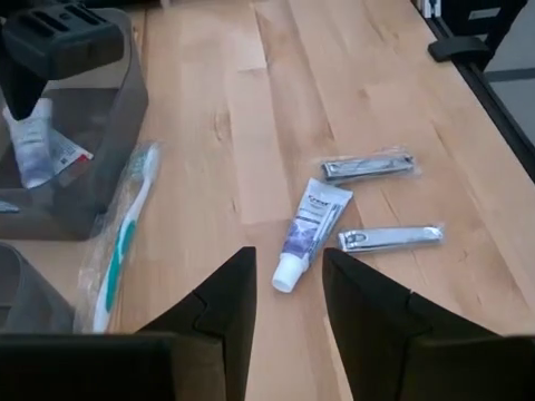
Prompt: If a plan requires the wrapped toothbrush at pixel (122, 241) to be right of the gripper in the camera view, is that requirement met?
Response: no

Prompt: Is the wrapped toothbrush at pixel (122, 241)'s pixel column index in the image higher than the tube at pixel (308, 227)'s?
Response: no

